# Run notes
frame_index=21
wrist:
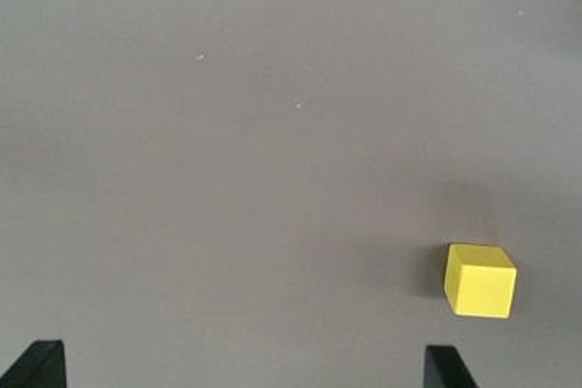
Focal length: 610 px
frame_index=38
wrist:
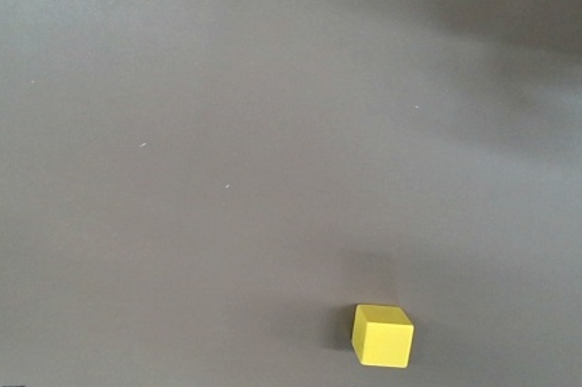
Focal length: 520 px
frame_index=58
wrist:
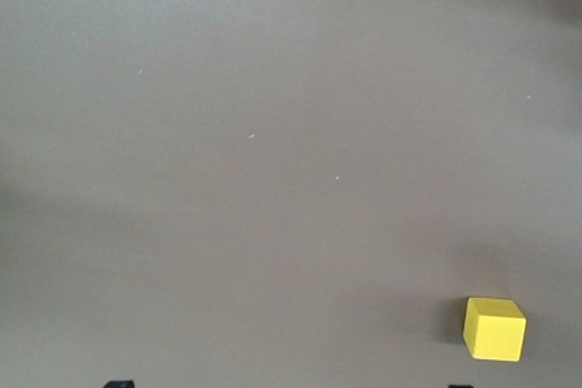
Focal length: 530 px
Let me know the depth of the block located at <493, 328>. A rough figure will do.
Roughly 547 millimeters
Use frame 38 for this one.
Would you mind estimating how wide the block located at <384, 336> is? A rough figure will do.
Roughly 64 millimeters
